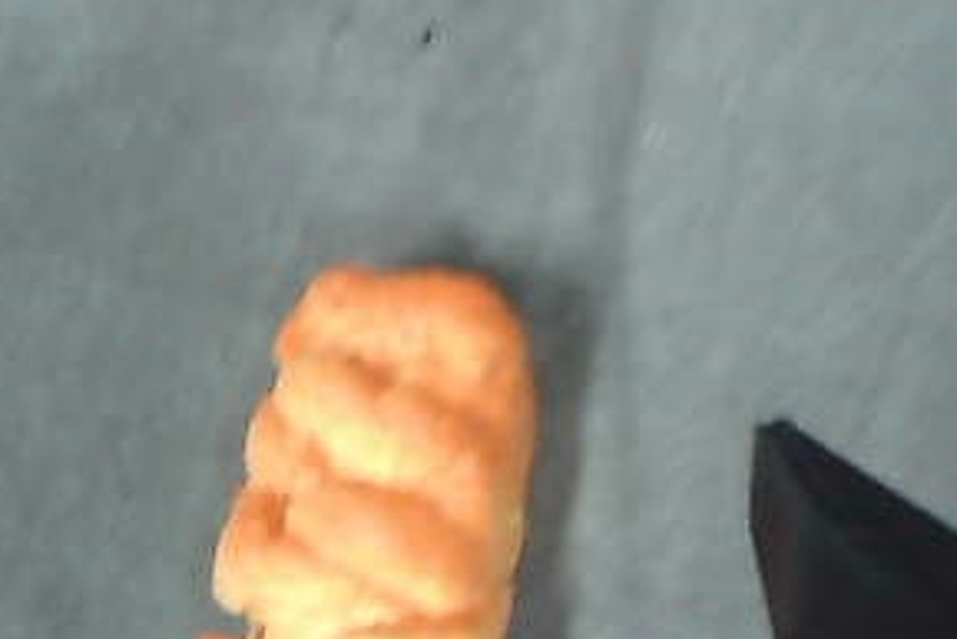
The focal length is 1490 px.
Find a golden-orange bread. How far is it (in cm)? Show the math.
Position in the image: (369, 544)
Edges: (232, 510), (510, 570)
Size in pixels = sqrt((510 - 232)^2 + (570 - 510)^2) = 284 px
Physical size: about 5.6 cm
Depth = focal length * physical size / size in pixels = 1490 * 5.6 / 284 = 29.4 cm
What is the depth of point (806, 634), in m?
0.109
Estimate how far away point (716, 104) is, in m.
0.336
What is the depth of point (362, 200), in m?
0.357
